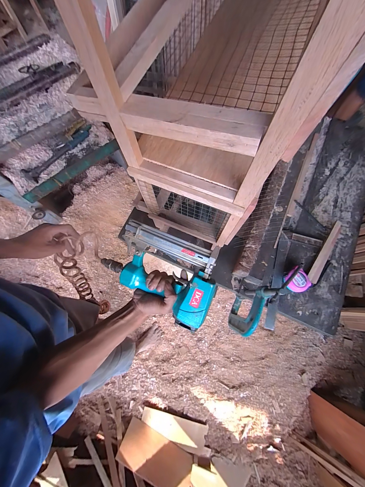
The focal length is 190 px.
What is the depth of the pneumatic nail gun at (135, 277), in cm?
39.0
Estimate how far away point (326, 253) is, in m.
0.58
